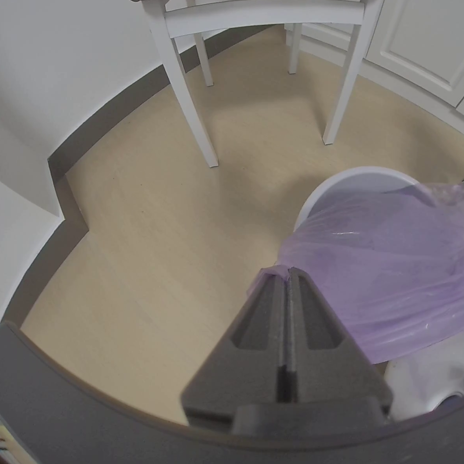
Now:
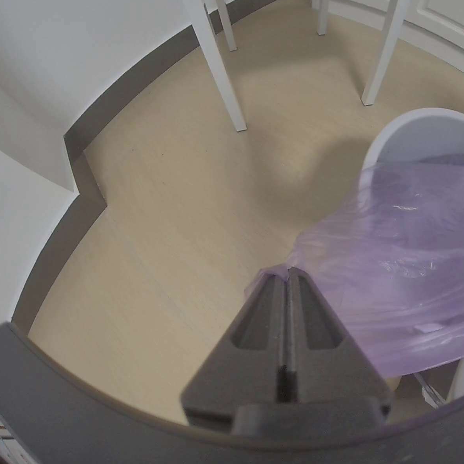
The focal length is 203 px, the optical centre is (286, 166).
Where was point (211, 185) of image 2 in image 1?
[185, 216]
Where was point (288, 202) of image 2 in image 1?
[254, 233]
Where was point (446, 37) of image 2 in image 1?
[406, 77]
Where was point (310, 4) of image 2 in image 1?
[284, 41]
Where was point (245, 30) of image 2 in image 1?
[221, 65]
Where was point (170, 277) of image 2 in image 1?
[149, 299]
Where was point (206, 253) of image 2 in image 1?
[181, 277]
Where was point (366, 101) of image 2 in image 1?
[326, 140]
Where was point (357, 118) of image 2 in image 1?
[318, 157]
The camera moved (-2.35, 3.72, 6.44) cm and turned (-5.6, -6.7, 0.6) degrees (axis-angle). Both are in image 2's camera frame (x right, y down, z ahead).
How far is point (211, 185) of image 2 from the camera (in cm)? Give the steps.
Match in image 1: (185, 216)
Lens distortion: too large to triangulate
Estimated depth: about 43.3 cm
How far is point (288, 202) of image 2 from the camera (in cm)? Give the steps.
Match in image 1: (254, 233)
Lens distortion: small
Without the rotation = (254, 233) rotated by (5.6, 6.7, -0.6) degrees = (279, 211)
Disparity in x = 279 - 288 = -9 px, too small to triangulate
Estimated depth: about 40.6 cm
